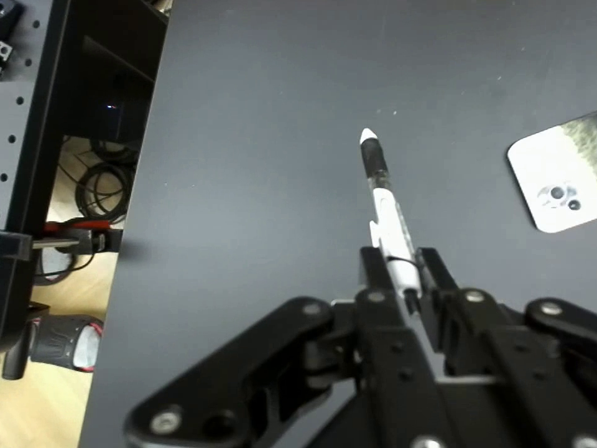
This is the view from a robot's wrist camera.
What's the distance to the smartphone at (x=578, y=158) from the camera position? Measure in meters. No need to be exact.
0.33m

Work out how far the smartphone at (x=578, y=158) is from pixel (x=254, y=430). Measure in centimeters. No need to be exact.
34cm

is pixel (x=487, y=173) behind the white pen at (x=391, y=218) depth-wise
Yes

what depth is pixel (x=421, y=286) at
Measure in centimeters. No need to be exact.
16cm

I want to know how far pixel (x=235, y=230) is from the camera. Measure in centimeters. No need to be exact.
39cm

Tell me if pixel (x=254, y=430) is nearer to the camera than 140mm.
Yes

